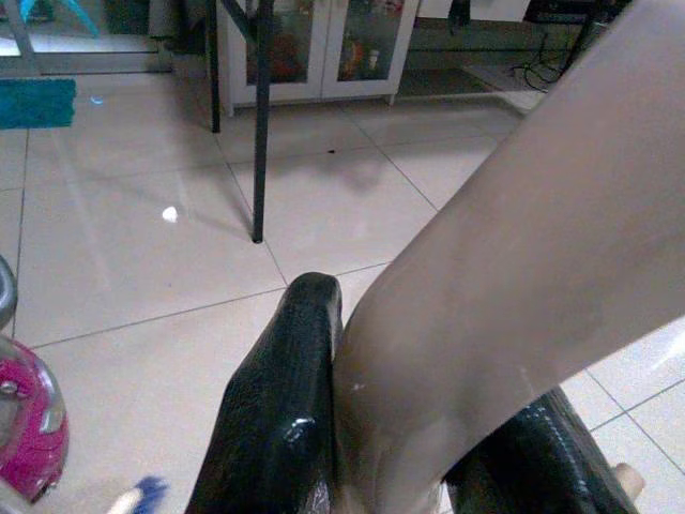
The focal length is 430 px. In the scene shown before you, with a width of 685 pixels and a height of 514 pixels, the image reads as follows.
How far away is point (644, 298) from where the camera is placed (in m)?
0.061

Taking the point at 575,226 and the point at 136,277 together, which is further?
the point at 136,277

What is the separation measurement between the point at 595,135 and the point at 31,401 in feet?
2.544

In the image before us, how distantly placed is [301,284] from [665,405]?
1070mm

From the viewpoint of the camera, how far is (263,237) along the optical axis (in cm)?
105.8

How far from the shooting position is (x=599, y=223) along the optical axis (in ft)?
0.199

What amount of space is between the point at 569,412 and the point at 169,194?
1.180 metres

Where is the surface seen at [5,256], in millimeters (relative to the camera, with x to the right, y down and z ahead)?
(-708, 8, 906)

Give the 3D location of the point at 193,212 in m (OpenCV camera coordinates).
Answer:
(-0.376, -0.101, 1.089)

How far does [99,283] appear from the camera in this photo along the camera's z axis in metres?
0.889

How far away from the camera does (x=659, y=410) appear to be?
2.820 feet

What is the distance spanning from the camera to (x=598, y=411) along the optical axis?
0.838 m

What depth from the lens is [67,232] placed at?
978mm

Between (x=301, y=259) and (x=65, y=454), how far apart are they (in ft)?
1.867

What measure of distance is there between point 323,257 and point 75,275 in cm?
53.3

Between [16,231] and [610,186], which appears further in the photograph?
[16,231]

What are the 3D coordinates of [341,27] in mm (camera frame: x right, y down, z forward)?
(1, -753, 1435)

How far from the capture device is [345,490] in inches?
2.59

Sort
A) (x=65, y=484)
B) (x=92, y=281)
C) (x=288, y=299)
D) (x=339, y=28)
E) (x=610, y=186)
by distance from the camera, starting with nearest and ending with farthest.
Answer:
(x=610, y=186) < (x=288, y=299) < (x=65, y=484) < (x=92, y=281) < (x=339, y=28)

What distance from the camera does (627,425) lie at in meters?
0.825

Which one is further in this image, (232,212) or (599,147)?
(232,212)

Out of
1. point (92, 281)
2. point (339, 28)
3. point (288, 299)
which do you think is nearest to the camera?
point (288, 299)
